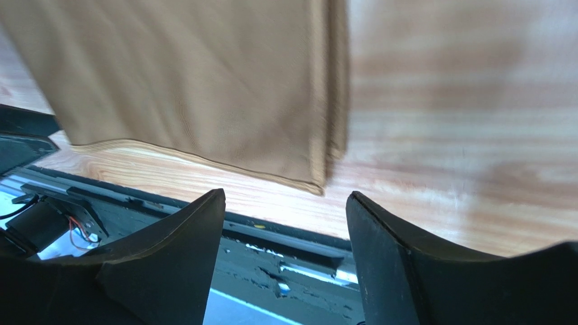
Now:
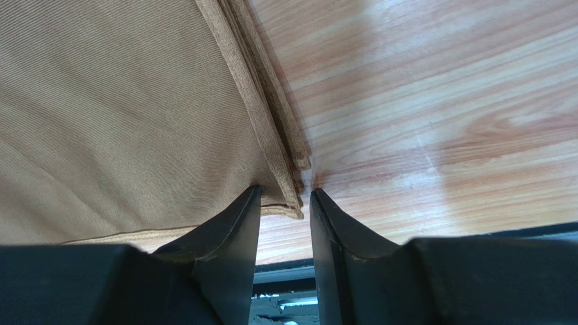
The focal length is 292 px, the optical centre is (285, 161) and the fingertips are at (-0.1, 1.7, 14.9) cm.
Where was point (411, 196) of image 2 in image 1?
[426, 210]
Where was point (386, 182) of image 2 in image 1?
[408, 189]
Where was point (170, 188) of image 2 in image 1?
[228, 130]
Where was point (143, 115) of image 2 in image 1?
[232, 67]
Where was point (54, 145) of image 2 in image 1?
[158, 62]
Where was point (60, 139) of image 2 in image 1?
[164, 60]
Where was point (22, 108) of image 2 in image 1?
[148, 25]
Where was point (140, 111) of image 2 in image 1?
[232, 63]
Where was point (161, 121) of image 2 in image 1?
[244, 78]
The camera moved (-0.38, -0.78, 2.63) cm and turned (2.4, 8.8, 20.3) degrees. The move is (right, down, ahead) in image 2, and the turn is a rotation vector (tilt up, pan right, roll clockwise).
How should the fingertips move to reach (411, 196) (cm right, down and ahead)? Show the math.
Same point in image 1: (426, 210)
Lens distortion: small
Corrected for the turn = (426, 210) rotated by (-2.4, -8.8, -20.3) degrees = (385, 177)
Shift in x = 385 - 411 = -26 px
Pixels from centre = 385 - 285 = 100 px
Depth = (focal length × move right - pixels from centre × move ahead) / shift = (292 × (-0.38) - 100 × 2.63) / (-26) = (-110.96 - 263) / (-26) = -373.96 / (-26) = 14.4 cm
Right of the camera = (x - centre x) × depth / focal length = (411 - 285) × 14.4 / 292 = 6.2 cm
Down from the camera = (y - centre y) × depth / focal length = (196 - 161) × 14.4 / 292 = 1.7 cm
From the fingertips = (right, down, depth) - fingertips = (6.2, 1.7, 14.4) - (-0.1, 1.7, 14.9) = (6.3, 0.0, -0.5) cm
Would closing now pinch that exact spot? no
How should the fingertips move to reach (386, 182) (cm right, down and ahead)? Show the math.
Same point in image 1: (408, 189)
Lens distortion: small
Corrected for the turn = (408, 189) rotated by (-2.4, -8.8, -20.3) degrees = (363, 165)
Shift in x = 363 - 386 = -23 px
Pixels from centre = 363 - 285 = 78 px
Depth = (focal length × move right - pixels from centre × move ahead) / shift = (292 × (-0.38) - 78 × 2.63) / (-23) = (-110.96 - 205.14) / (-23) = -316.1 / (-23) = 13.7 cm
Right of the camera = (x - centre x) × depth / focal length = (386 - 285) × 13.7 / 292 = 4.7 cm
Down from the camera = (y - centre y) × depth / focal length = (182 - 161) × 13.7 / 292 = 1.0 cm
From the fingertips = (right, down, depth) - fingertips = (4.7, 1.0, 13.7) - (-0.1, 1.7, 14.9) = (4.8, -0.7, -1.2) cm
Would closing now pinch that exact spot? maybe
